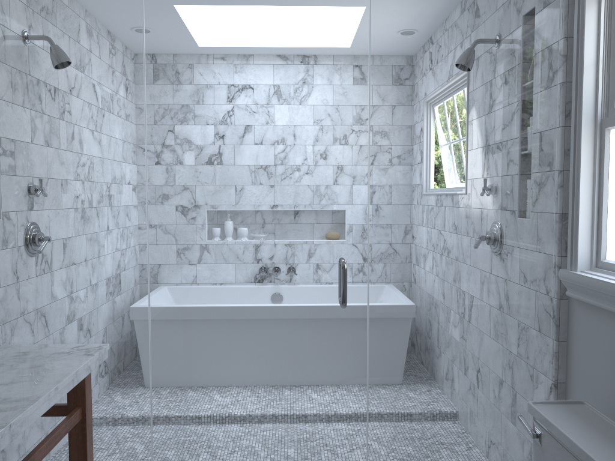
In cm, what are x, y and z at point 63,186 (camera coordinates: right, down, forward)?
(-238, -43, 521)

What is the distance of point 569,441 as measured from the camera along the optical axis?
4.85ft

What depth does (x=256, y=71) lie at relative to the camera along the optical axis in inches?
270

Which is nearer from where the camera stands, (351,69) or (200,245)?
(200,245)

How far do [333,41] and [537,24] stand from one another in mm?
2467

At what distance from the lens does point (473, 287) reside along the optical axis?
4.99m

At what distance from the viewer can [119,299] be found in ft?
18.0

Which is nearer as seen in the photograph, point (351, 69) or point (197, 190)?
point (197, 190)

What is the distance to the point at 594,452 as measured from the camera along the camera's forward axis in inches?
55.5

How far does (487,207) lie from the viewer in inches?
204

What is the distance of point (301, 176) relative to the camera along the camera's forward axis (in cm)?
639

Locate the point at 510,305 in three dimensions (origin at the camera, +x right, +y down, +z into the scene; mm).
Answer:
(1764, 649, 4620)

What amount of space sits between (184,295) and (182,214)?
38.0 inches

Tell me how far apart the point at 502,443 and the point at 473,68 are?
3.89 meters

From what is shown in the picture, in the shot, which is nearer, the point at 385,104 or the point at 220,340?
the point at 220,340

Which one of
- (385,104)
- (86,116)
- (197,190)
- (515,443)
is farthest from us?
(385,104)

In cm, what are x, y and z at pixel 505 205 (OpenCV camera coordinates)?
(188, -24, 504)

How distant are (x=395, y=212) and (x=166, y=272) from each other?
2.76 metres

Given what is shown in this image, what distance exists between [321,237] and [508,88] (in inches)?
101

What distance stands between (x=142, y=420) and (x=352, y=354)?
1958mm

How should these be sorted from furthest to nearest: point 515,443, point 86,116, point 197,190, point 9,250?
point 197,190 → point 86,116 → point 9,250 → point 515,443

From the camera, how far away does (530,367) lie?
4.34 m

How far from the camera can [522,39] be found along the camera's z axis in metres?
5.58
